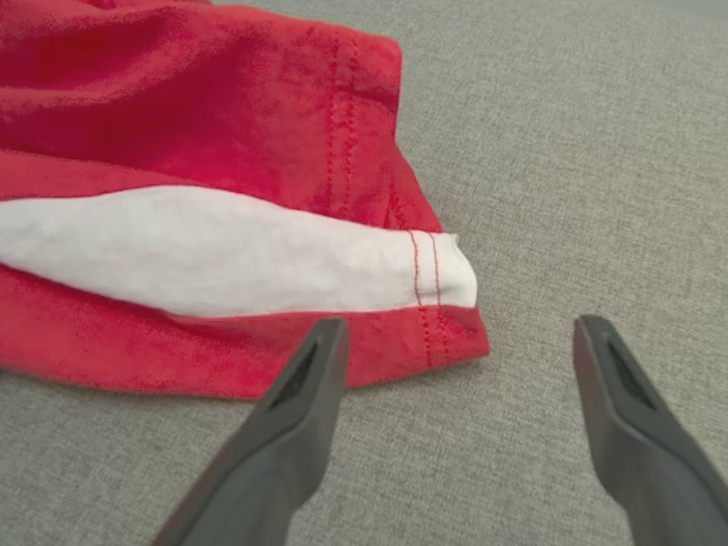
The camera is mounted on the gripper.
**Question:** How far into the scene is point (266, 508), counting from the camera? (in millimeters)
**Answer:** 71

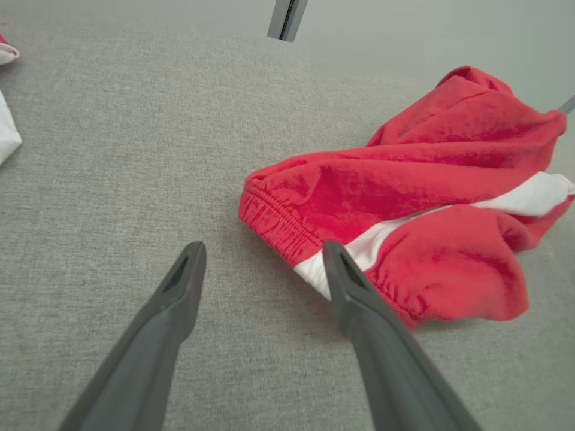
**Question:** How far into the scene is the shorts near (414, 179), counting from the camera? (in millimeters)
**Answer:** 166

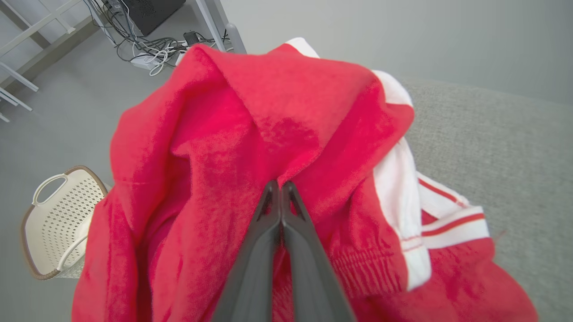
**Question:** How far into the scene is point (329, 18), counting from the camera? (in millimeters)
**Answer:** 503

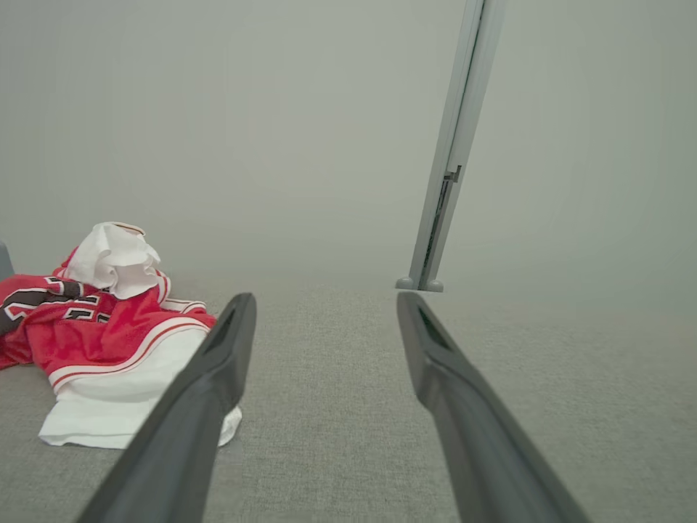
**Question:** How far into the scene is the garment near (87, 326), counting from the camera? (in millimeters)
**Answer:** 281

